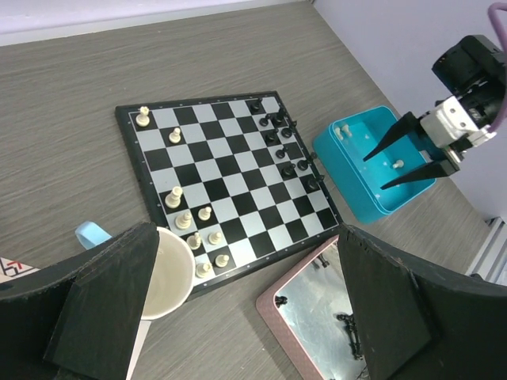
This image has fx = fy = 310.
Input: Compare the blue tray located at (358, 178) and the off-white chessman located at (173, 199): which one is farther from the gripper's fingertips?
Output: the blue tray
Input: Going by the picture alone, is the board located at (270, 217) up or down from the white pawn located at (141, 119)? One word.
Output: down
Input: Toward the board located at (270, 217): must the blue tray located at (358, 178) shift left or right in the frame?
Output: left
